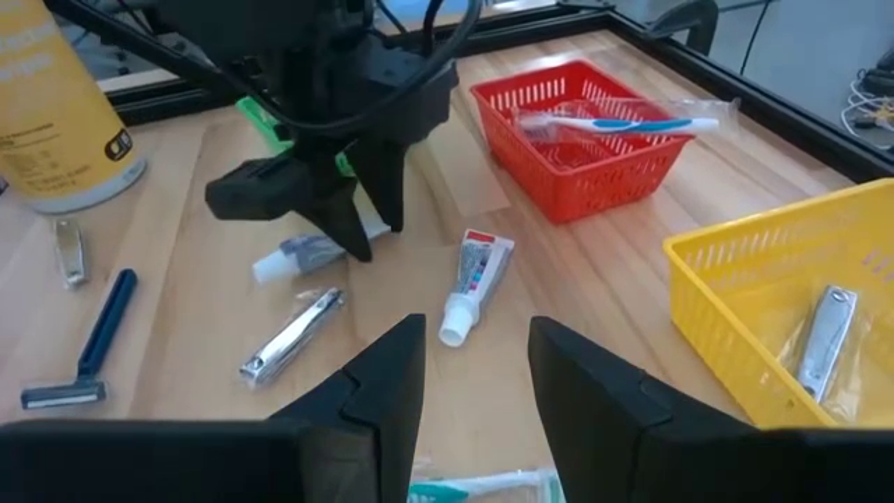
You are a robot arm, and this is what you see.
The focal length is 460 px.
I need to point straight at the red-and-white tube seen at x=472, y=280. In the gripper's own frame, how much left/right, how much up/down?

right 0.7 centimeters / down 6.0 centimeters

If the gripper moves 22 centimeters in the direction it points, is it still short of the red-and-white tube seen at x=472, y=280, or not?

no

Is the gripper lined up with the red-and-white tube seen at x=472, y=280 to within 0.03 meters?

no

